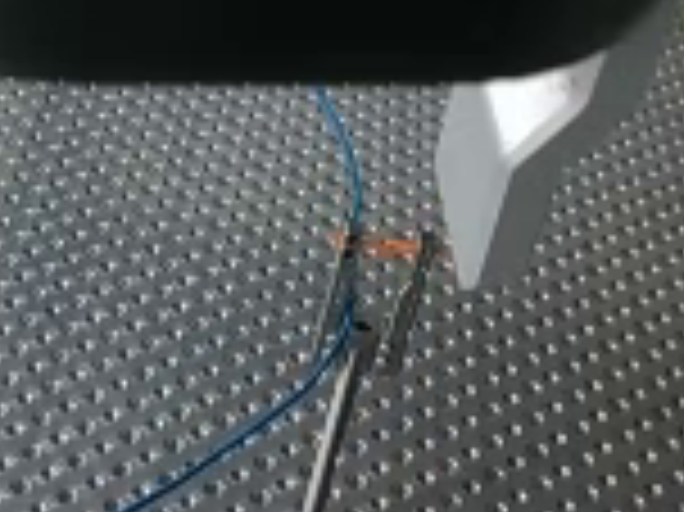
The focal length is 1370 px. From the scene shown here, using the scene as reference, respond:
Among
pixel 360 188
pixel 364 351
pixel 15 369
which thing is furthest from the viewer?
pixel 360 188

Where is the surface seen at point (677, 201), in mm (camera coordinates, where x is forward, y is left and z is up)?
(829, -188, 32)

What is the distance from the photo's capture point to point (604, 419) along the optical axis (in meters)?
0.67

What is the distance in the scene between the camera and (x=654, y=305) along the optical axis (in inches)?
29.45

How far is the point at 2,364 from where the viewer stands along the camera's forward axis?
2.031ft

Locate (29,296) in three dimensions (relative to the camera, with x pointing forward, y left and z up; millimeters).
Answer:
(656, 151, -20)

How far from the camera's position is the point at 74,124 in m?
0.78

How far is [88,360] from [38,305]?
4.3 cm

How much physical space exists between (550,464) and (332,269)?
0.491ft

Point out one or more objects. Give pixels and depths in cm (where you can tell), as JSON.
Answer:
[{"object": "thin post", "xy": [332, 423], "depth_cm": 53.7}, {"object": "blue cable", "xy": [138, 500]}]

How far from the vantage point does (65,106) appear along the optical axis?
31.00 inches

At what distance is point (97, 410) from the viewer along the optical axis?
2.002 ft

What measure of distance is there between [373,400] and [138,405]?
0.361 feet

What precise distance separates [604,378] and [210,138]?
0.25 meters

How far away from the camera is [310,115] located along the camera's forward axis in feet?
2.72

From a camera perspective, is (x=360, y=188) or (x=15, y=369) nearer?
(x=15, y=369)

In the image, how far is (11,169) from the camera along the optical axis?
0.73 m

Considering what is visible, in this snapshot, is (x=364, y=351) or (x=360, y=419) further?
(x=360, y=419)
